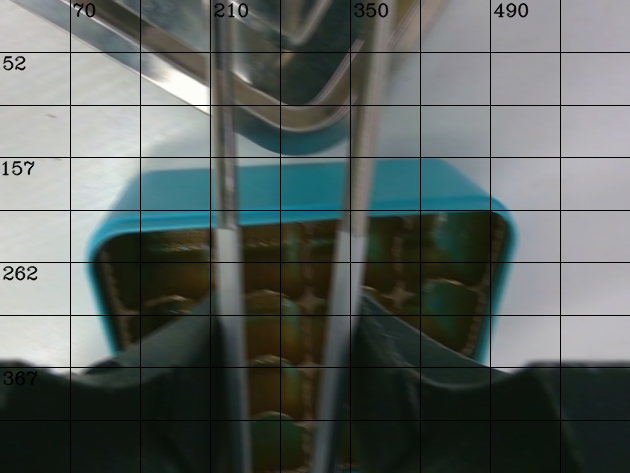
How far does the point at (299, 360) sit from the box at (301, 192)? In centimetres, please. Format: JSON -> {"estimate_cm": 9.1}
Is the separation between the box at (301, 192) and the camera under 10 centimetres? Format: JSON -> {"estimate": false}
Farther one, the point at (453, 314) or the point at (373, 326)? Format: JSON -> {"estimate": "point at (453, 314)"}
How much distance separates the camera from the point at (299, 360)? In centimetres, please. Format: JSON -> {"estimate_cm": 22.0}
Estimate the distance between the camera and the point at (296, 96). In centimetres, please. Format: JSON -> {"estimate_cm": 20.1}
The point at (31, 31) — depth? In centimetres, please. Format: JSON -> {"estimate_cm": 17.2}
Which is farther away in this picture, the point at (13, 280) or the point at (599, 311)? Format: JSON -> {"estimate": "point at (599, 311)"}
